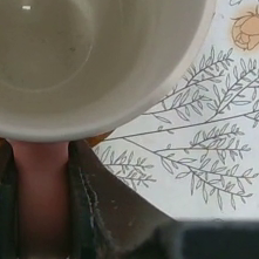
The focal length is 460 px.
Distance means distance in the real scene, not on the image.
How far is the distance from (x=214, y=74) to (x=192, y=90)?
14 mm

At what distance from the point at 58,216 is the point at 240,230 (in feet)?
0.284

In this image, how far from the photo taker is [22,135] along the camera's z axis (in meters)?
0.098

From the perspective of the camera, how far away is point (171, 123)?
0.229 m

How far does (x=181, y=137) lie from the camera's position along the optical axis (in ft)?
0.755

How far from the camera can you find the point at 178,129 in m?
0.230

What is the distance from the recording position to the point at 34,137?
0.099 m

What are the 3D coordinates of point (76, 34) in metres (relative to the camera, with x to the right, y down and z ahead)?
(-0.017, -0.031, 0.149)

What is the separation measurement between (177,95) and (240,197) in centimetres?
5.9

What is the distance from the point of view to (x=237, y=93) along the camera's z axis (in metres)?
0.238

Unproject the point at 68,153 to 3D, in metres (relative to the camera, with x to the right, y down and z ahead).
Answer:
(-0.017, 0.007, 0.124)

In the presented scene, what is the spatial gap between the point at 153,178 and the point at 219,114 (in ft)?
0.149

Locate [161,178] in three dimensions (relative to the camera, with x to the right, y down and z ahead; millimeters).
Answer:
(14, 23, 228)

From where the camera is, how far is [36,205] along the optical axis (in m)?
0.117

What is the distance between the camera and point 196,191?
0.764 feet

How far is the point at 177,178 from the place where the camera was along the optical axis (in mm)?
230
